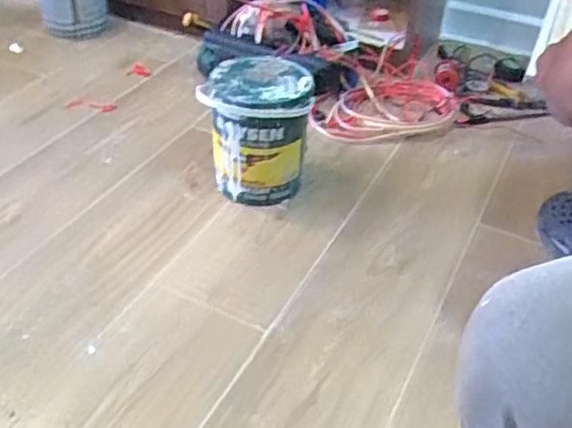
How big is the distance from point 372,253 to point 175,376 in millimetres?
367

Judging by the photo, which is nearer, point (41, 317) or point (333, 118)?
point (41, 317)

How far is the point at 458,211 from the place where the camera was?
42.87 inches

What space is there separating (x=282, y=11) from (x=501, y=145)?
0.55 m

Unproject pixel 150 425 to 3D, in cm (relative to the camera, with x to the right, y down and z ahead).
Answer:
(-16.5, 25.9, 74.8)

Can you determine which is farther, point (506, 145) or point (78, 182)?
point (506, 145)

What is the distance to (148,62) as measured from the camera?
4.722 feet

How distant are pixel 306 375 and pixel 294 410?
0.05 metres

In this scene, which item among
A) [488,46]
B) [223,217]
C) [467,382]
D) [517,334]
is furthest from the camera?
[488,46]

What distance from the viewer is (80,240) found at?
98.7 centimetres

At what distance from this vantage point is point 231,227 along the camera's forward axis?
105.7cm

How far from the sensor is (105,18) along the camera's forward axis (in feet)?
4.97

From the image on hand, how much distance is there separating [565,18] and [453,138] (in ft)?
1.10

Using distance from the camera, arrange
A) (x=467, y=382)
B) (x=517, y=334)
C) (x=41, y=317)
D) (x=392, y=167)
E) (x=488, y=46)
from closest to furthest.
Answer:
(x=517, y=334)
(x=467, y=382)
(x=41, y=317)
(x=392, y=167)
(x=488, y=46)

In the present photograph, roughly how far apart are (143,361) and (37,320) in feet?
0.61

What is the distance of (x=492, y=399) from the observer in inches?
12.67

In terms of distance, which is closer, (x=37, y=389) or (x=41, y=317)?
(x=37, y=389)

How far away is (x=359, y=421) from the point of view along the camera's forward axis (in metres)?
0.78

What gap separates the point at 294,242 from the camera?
41.68 inches

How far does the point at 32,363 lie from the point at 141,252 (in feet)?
0.78

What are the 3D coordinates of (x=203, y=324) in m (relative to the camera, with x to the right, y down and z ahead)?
(-0.119, 0.159, 0.880)

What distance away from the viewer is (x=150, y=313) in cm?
87.1

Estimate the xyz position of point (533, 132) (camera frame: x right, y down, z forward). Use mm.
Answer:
(526, -173, 1312)
